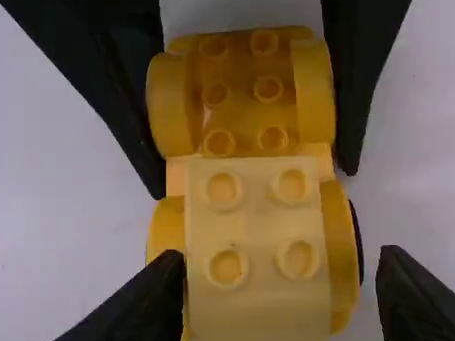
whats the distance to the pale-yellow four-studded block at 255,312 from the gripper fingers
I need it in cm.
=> 1.2 centimetres
